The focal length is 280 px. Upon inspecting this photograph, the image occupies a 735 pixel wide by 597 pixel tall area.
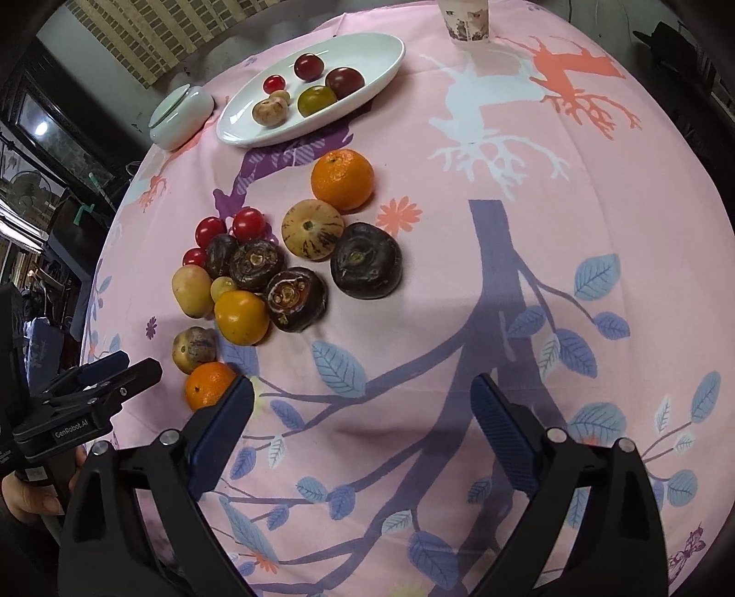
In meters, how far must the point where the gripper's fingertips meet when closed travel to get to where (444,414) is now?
0.054

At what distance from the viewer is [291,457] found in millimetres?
162

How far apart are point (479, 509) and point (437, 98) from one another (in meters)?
0.328

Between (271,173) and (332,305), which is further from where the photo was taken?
(271,173)

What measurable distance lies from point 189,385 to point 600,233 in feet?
0.998

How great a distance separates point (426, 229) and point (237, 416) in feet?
0.508

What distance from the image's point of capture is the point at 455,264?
16.8 centimetres

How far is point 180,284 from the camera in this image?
192 mm

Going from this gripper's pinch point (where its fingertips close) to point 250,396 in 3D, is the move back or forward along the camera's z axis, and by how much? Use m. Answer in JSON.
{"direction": "back", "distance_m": 0.026}

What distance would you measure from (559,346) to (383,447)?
0.118 m

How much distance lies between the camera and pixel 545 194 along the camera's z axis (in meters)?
0.157

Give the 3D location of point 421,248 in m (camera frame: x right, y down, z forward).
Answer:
(0.037, -0.033, 0.178)

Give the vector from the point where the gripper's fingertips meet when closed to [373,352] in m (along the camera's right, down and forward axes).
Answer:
(0.004, -0.005, 0.039)

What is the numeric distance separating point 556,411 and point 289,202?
25.1cm

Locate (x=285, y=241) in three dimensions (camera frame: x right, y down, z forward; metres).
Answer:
(-0.053, -0.040, 0.184)

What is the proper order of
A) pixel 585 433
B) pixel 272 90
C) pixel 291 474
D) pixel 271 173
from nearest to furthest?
pixel 585 433
pixel 291 474
pixel 271 173
pixel 272 90

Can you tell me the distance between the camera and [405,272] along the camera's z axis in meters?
0.177

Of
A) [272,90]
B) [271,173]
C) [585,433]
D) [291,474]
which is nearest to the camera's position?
[585,433]

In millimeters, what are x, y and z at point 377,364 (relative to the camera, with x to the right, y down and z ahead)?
(8, 38, 165)

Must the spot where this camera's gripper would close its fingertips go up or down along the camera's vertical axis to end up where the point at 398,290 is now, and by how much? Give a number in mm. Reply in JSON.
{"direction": "up", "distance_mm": 43}

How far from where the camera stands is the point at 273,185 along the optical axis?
24.4cm

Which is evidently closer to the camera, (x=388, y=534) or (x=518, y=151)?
(x=388, y=534)

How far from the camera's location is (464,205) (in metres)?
0.176

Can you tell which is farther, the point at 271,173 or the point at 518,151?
the point at 271,173

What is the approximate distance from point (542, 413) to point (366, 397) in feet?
0.342

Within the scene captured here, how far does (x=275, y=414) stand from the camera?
0.577ft

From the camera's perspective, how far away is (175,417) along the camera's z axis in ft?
0.664
